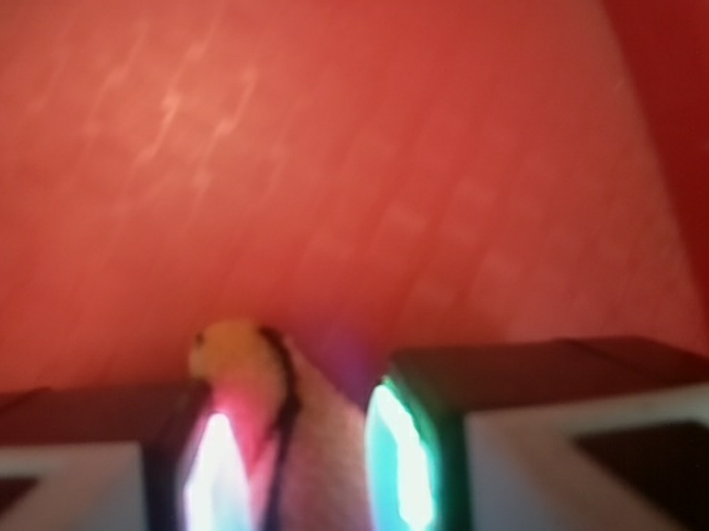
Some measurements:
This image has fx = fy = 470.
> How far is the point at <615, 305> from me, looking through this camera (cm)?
~8.6 centimeters.
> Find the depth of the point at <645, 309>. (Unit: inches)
~3.4 inches.
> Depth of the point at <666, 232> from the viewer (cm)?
~8.8 centimeters.
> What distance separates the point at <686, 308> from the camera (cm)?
~8.8 centimeters.
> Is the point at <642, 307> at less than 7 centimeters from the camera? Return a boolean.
False
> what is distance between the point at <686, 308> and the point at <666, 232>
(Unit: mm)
~14 millimeters.
